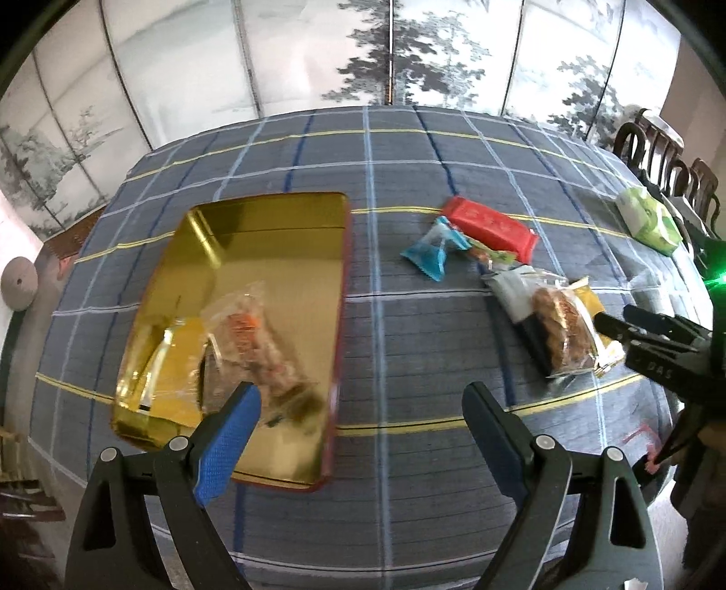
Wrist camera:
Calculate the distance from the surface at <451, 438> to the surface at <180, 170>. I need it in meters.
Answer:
0.563 m
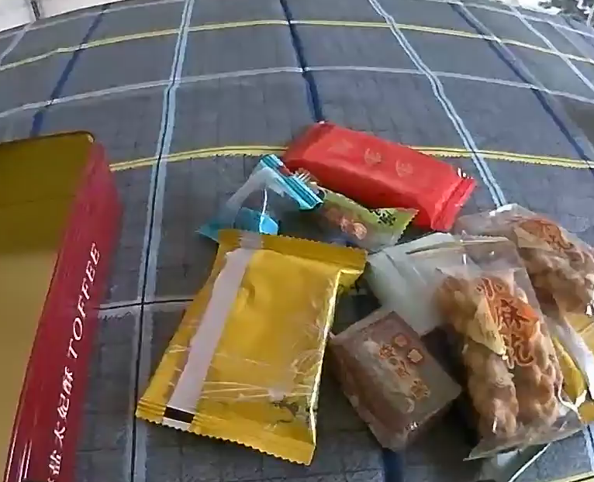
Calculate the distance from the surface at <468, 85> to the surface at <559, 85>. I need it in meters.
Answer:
0.120 m
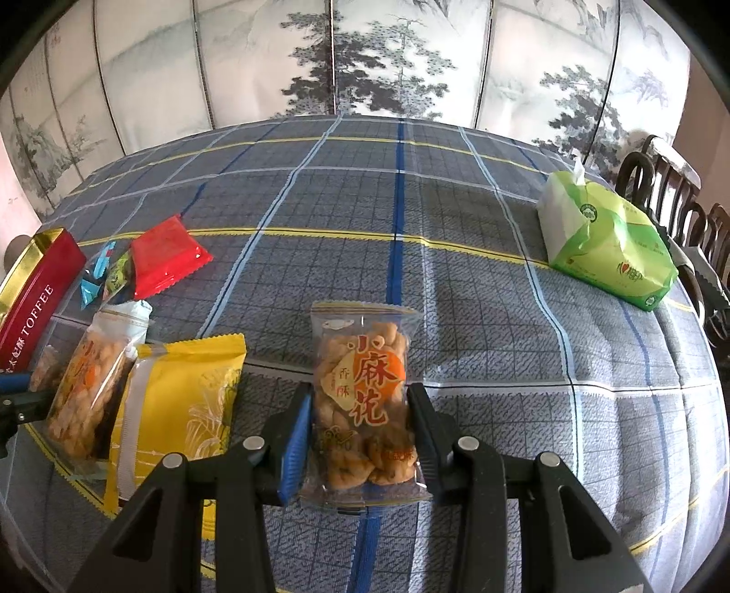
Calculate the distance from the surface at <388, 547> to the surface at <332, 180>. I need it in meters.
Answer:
0.278 m
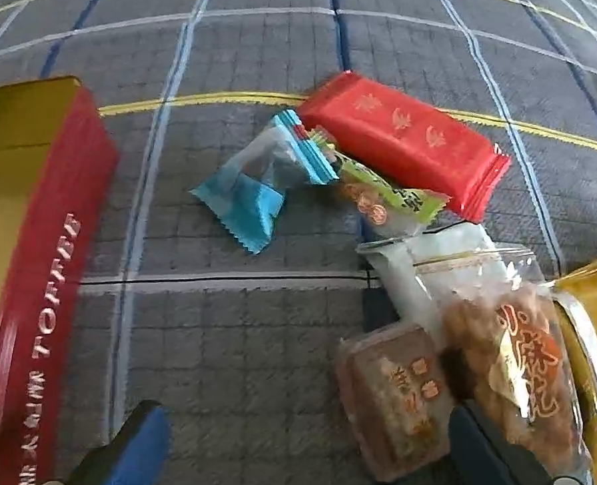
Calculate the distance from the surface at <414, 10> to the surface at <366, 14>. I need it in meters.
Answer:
0.047 m
